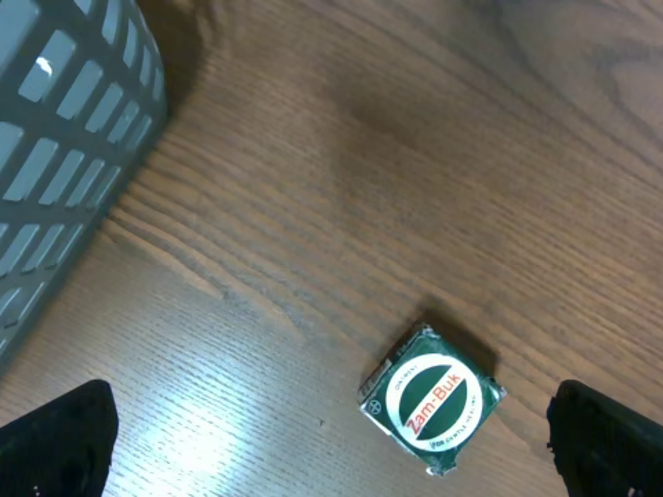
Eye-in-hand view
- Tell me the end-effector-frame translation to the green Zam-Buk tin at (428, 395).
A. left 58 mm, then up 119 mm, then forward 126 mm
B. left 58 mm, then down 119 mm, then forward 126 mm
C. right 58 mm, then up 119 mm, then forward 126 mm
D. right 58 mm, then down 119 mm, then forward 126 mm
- D.
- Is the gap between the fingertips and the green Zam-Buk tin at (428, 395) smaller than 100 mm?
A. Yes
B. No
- B.
